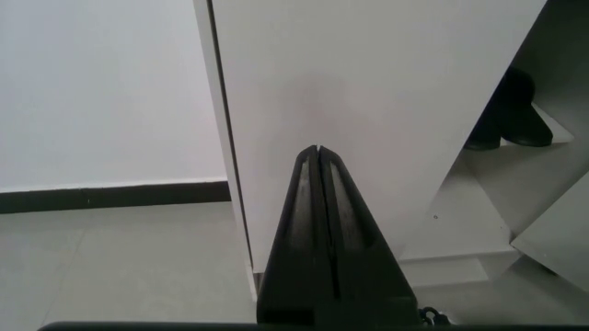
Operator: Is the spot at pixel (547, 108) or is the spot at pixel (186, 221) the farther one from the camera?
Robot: the spot at pixel (186, 221)
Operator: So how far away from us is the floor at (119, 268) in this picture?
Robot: about 25.6 in
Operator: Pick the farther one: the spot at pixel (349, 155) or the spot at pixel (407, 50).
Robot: the spot at pixel (349, 155)
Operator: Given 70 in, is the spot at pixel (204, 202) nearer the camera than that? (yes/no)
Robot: yes
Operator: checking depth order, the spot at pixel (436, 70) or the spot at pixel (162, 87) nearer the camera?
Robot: the spot at pixel (436, 70)
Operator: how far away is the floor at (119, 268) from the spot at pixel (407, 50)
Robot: about 27.4 in
